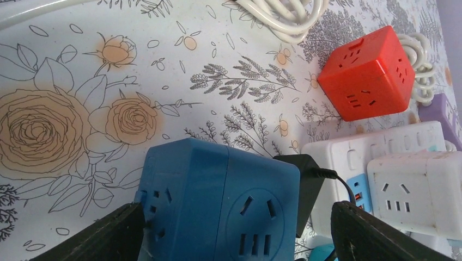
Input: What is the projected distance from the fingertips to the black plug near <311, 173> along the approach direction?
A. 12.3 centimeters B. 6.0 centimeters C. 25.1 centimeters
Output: B
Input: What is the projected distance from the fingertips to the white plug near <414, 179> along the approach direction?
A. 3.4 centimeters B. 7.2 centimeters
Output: B
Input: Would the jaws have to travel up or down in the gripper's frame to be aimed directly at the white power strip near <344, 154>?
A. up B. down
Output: B
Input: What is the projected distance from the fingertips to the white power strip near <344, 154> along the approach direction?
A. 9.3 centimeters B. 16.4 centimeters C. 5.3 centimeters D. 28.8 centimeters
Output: A
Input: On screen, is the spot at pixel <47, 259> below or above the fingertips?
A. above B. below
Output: B
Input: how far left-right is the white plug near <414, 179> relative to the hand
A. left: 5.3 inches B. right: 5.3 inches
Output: B
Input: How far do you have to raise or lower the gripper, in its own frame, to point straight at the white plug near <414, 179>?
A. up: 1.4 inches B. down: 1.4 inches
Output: B
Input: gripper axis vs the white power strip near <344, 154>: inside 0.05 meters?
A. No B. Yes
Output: A
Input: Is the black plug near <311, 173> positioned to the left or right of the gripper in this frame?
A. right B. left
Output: A
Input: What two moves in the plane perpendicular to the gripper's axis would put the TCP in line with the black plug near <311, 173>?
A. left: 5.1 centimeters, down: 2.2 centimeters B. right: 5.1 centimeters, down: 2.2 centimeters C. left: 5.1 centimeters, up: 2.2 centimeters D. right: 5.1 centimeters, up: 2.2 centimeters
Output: B
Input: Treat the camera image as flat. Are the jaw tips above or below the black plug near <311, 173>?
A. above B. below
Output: B
